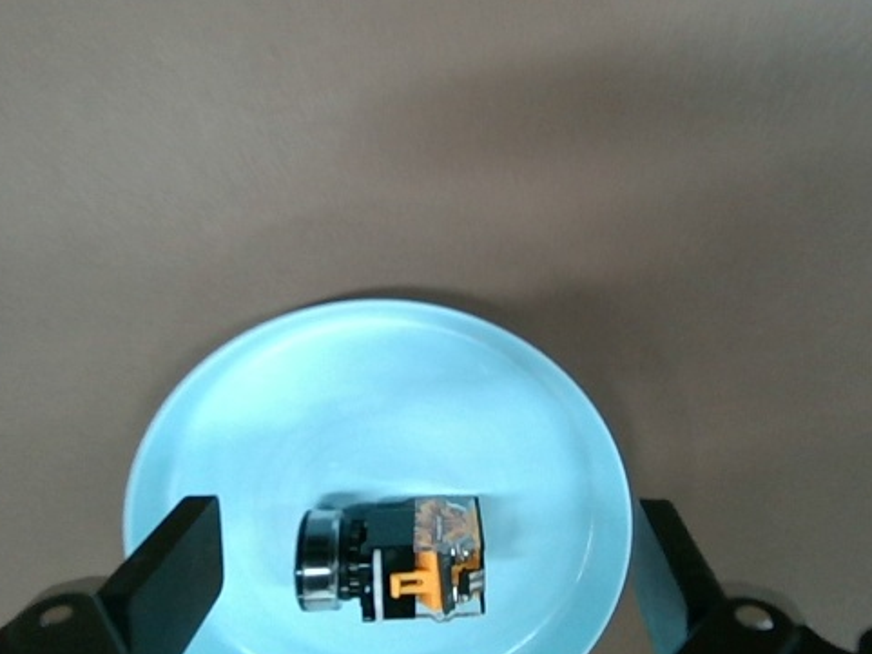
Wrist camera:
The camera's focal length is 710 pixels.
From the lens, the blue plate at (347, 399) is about 10 in away.
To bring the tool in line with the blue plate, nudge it left.
